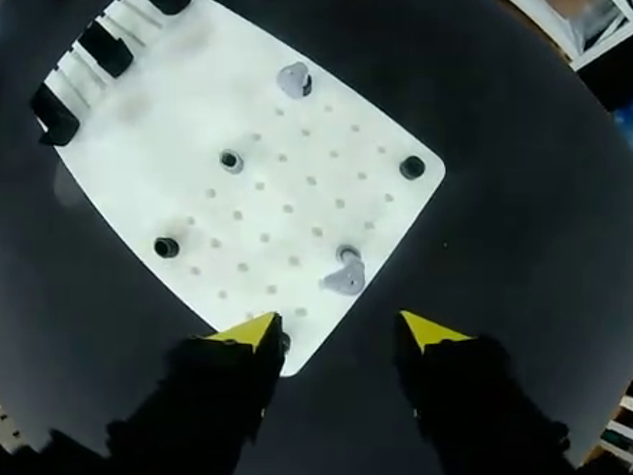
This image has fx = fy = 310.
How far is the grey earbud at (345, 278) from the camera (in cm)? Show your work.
Physical span ≈ 2.0 cm
Opposite edges: (337, 293), (359, 255)
Span in the image = √((359 − 337)² + (293 − 255)²) = 44 px
Depth = focal length × physical span / span in the image = 310 × 2.0 / 44 = 14.1 cm
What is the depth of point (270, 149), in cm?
16.4
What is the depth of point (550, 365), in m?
0.185
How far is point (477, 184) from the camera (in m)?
0.187
